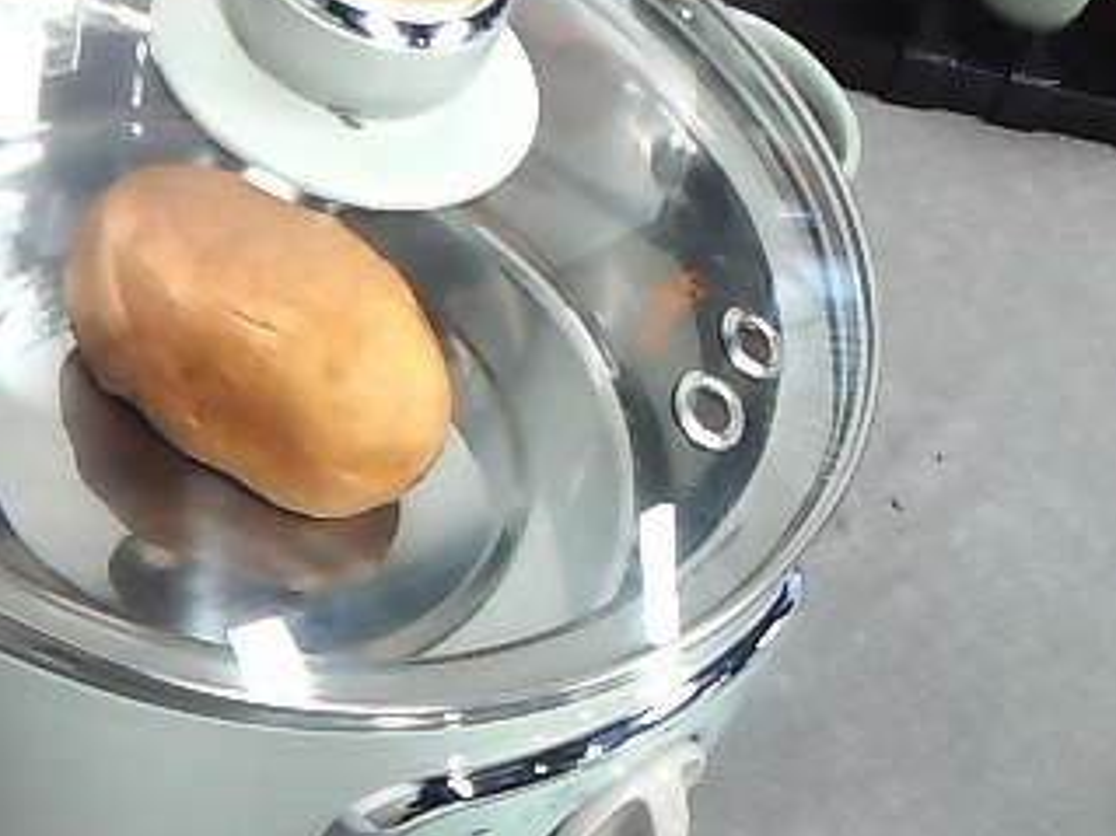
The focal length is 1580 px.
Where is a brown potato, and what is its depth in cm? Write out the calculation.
Location: (267, 341)
Endpoints: (78, 235), (445, 438)
Span in the image = √((445 − 78)² + (438 − 235)²) = 419 px
Actual span ≈ 8.9 cm
Distance from the camera = focal length × actual span ÷ span in the image = 1580 × 8.9 ÷ 419 = 33.6 cm
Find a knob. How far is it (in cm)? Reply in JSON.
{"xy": [634, 823], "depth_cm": 31.6}
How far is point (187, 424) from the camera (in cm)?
35.5
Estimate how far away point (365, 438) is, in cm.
35.2
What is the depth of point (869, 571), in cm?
50.6
